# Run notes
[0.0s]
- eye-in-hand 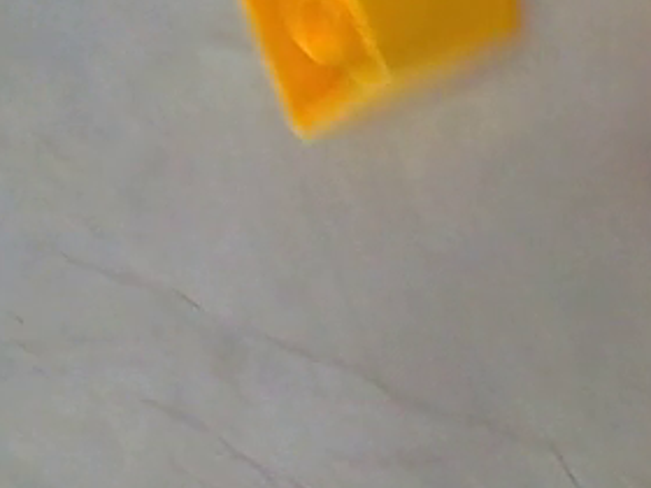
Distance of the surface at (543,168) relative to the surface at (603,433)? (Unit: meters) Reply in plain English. A straight line from the surface at (603,433) to the surface at (543,168) would be 0.049 metres long.
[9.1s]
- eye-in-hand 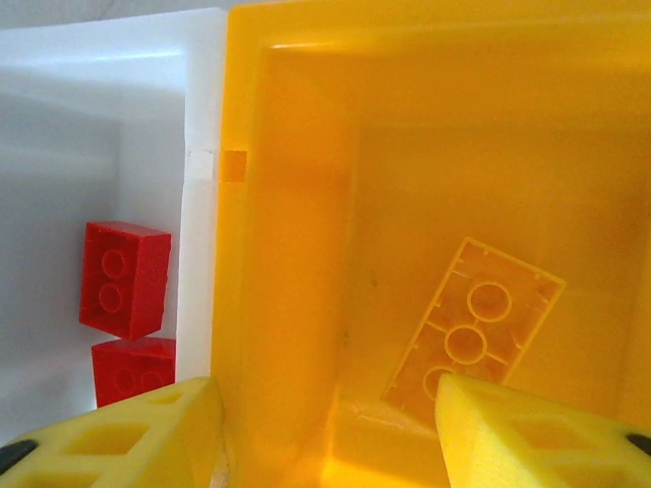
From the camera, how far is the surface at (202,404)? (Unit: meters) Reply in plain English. The distance from the camera to the surface at (202,404) is 0.080 metres.
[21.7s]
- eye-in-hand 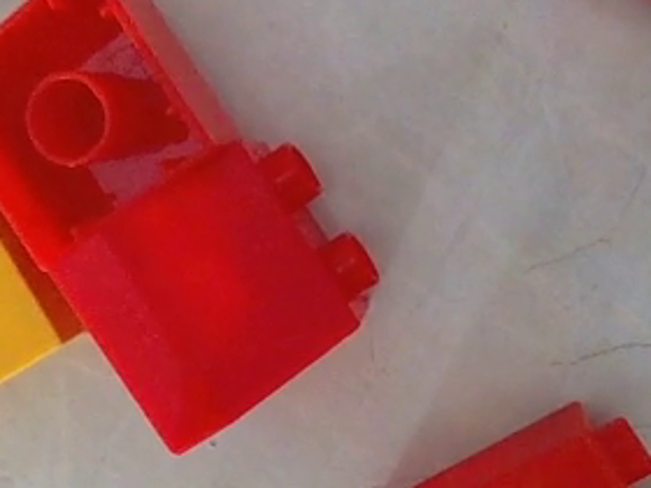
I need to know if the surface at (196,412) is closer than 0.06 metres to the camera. No.
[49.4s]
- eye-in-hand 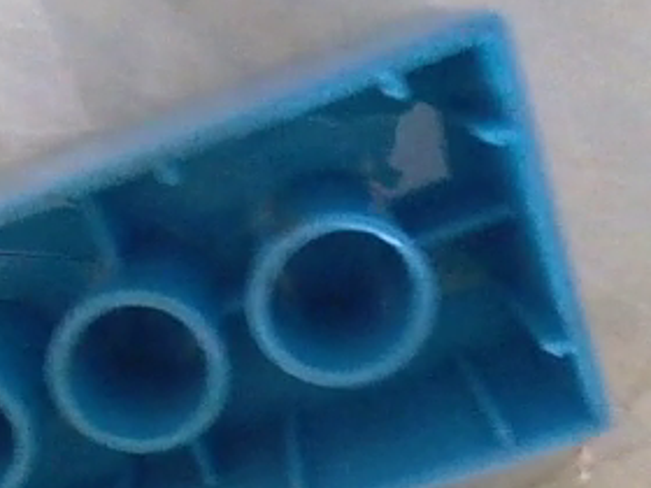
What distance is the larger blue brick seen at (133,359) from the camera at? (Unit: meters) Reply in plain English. The larger blue brick seen at (133,359) has a depth from the camera of 0.075 metres.
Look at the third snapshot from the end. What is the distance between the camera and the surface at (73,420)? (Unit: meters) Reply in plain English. Relative to the camera, the surface at (73,420) sits at a depth of 0.069 metres.
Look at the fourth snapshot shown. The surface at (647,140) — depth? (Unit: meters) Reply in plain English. From where the picture was taken, the surface at (647,140) is about 0.088 metres away.
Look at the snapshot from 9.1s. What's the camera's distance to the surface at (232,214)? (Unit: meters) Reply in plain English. The distance from the camera to the surface at (232,214) is 0.088 metres.
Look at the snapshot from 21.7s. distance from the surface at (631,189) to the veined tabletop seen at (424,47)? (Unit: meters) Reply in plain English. A straight line from the surface at (631,189) to the veined tabletop seen at (424,47) would be 0.037 metres long.
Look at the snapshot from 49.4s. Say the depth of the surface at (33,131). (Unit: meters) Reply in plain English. The image puts the surface at (33,131) at a depth of 0.083 metres.
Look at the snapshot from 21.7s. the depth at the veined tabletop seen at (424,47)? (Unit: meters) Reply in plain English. The veined tabletop seen at (424,47) appears at a camera distance of 0.141 metres.
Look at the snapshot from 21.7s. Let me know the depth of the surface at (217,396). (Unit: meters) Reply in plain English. In camera coordinates, the surface at (217,396) has a depth of 0.122 metres.
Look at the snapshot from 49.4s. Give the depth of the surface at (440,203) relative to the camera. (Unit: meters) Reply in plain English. The range from the camera to the surface at (440,203) is 0.077 metres.
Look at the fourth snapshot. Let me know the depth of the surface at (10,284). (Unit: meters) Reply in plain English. In camera coordinates, the surface at (10,284) has a depth of 0.073 metres.
